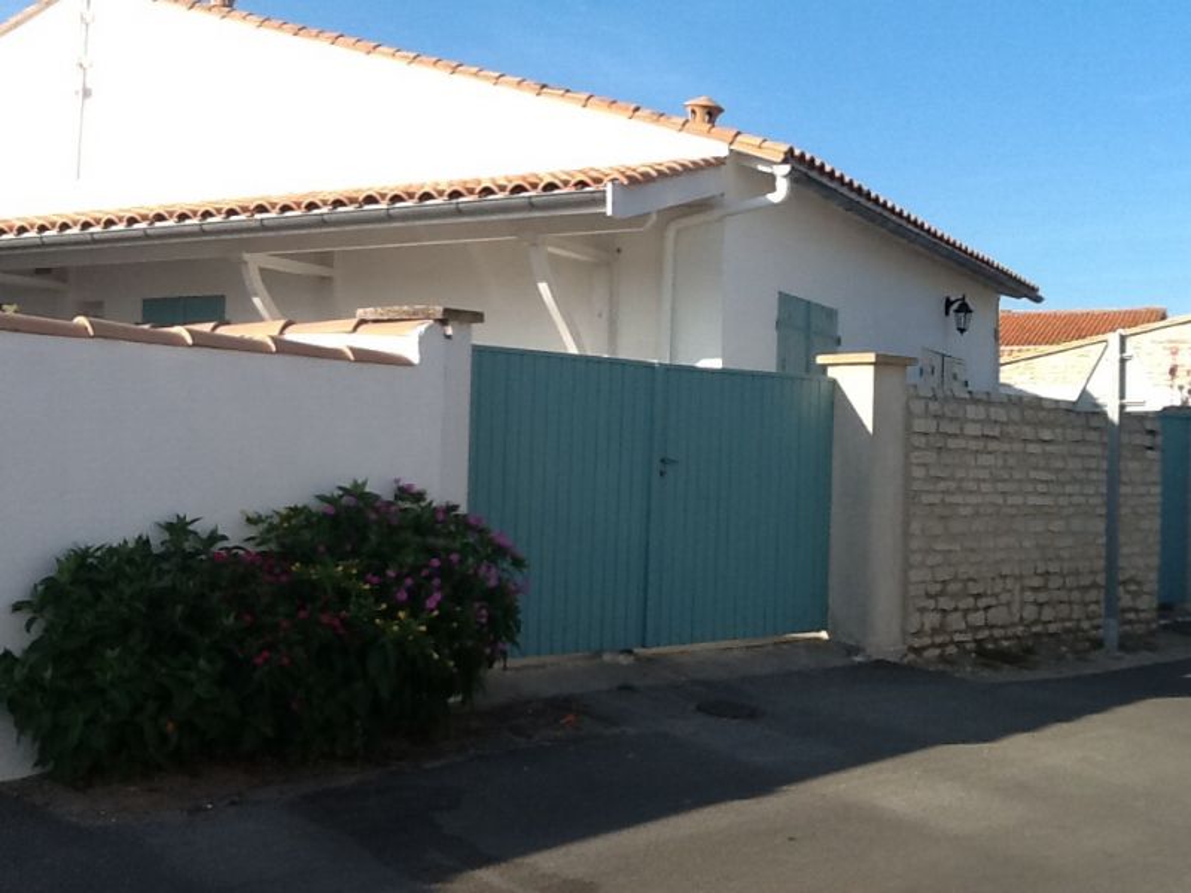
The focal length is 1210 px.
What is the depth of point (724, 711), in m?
7.109
